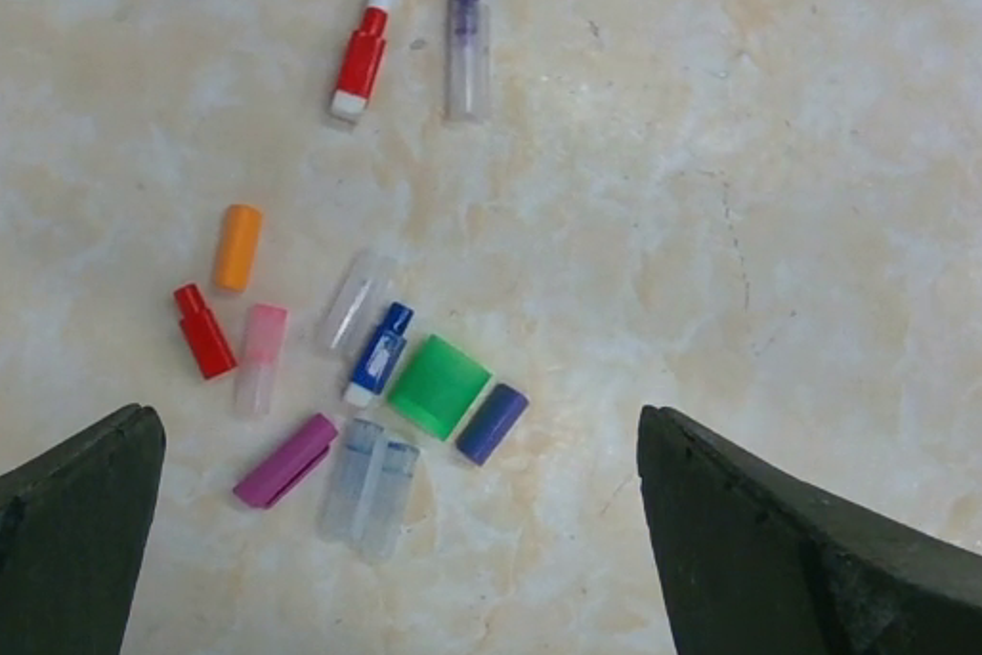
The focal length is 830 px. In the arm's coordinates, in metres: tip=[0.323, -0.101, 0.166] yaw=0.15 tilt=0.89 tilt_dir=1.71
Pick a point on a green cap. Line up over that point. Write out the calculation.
Green cap: pixel (436, 388)
Spot straight below the gripper: (394, 389)
Offset right in the image ≈ 0.015 m
Offset up in the image ≈ 0.001 m
Image right, in the arm's axes = (cos(yaw), sin(yaw)) = (cos(0.15), sin(0.15)) = (0.989, 0.149)
Image up, in the arm's axes = (-sin(yaw), cos(yaw)) = (-0.149, 0.989)
Move = offset right × image right + offset up × image up = 0.015 × (0.989, 0.149) + 0.001 × (-0.149, 0.989) = (0.015, 0.003) m
Target = tip + move = (0.323, -0.101) + (0.015, 0.003) = (0.338, -0.098) m
Length of the move = √(0.015² + 0.003²) = 0.015 m
Lined up before the move (within 0.02 m)? 0.015 < 0.02, so yes
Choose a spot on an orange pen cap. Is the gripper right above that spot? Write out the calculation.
Orange pen cap: pixel (239, 230)
Spot straight below the gripper: (394, 389)
Offset right in the image ≈ -0.055 m
Offset up in the image ≈ 0.058 m
Image right, in the arm's axes = (cos(yaw), sin(yaw)) = (cos(0.15), sin(0.15)) = (0.989, 0.149)
Image up, in the arm's axes = (-sin(yaw), cos(yaw)) = (-0.149, 0.989)
Move = offset right × image right + offset up × image up = -0.055 × (0.989, 0.149) + 0.058 × (-0.149, 0.989) = (-0.063, 0.049) m
Target = tip + move = (0.323, -0.101) + (-0.063, 0.049) = (0.260, -0.052) m
Length of the move = √((-0.063)² + 0.049²) = 0.080 m
Lined up (within 0.02 m)? 0.080 ≥ 0.02, so no
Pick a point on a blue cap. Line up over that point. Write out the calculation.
Blue cap: pixel (505, 403)
Spot straight below the gripper: (394, 389)
Offset right in the image ≈ 0.041 m
Offset up in the image ≈ -0.005 m
Image right, in the arm's axes = (cos(yaw), sin(yaw)) = (cos(0.15), sin(0.15)) = (0.989, 0.149)
Image up, in the arm's axes = (-sin(yaw), cos(yaw)) = (-0.149, 0.989)
Move = offset right × image right + offset up × image up = 0.041 × (0.989, 0.149) + (-0.005) × (-0.149, 0.989) = (0.041, 0.001) m
Target = tip + move = (0.323, -0.101) + (0.041, 0.001) = (0.364, -0.100) m
Length of the move = √(0.041² + 0.001²) = 0.041 m
Lined up before the move (within 0.02 m)? 0.041 ≥ 0.02, so no
